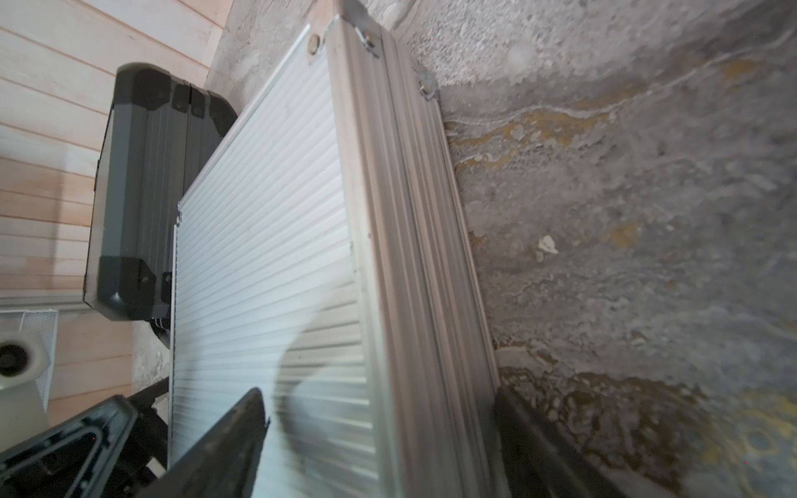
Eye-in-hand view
fingertip aim correction toward the dark case at <170, 121>	Left by 0.197m, up by 0.069m
fingertip aim correction toward the ribbed silver case at <328, 299>	Left by 0.018m, up by 0.035m
end effector to the dark case at <170, 121> axial	0.212m
remaining end effector advance to the ribbed silver case at <328, 299>	0.008m
